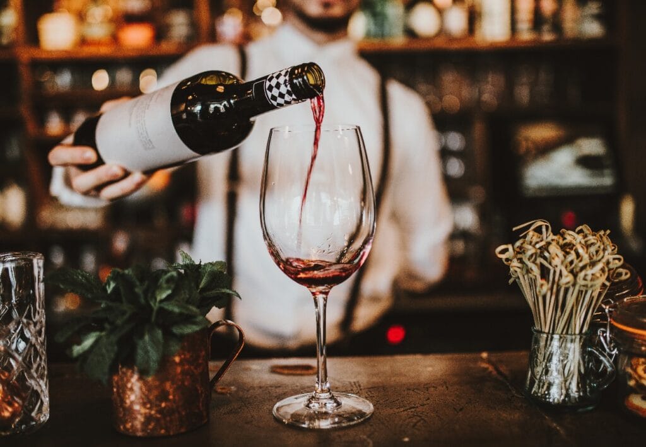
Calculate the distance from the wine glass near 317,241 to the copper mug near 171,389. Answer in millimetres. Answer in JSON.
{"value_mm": 170}

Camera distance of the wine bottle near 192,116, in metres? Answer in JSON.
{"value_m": 1.001}

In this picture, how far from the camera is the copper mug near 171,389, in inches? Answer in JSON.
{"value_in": 30.7}

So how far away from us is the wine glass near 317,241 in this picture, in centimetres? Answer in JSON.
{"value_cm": 83.1}

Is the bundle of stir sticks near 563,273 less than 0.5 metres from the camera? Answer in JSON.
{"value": false}

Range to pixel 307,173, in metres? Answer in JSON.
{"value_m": 0.826}

